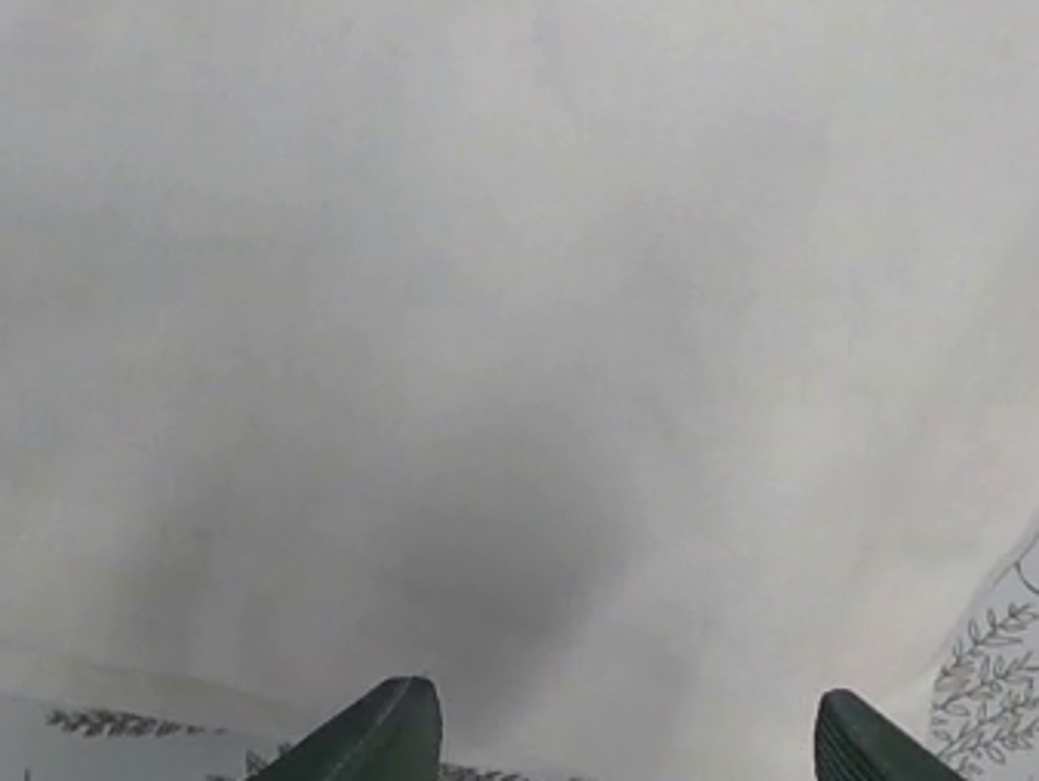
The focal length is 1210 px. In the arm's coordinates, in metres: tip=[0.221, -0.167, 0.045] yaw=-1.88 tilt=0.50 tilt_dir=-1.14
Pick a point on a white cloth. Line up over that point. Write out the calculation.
White cloth: at (560, 262)
Spot straight below the gripper: (529, 570)
Error right in the picture ~ 0.007 m
Error up in the picture ~ 0.045 m
Picture right, in the arm's axes = (cos(yaw), sin(yaw)) = (cos(-1.88), sin(-1.88)) = (-0.304, -0.953)
Picture up, in the arm's axes = (-sin(yaw), cos(yaw)) = (0.953, -0.304)
Move = error right * picture right + error up * picture up = 0.007 * (-0.304, -0.953) + 0.045 * (0.953, -0.304) = (0.041, -0.020) m
Goal = tip + move = (0.221, -0.167) + (0.041, -0.020) = (0.262, -0.187) m
Distance to move = sqrt(0.041**2 + (-0.020)**2) = 0.046 m
Lined up before the move (within 0.02 m)? 0.046 >= 0.02, so no
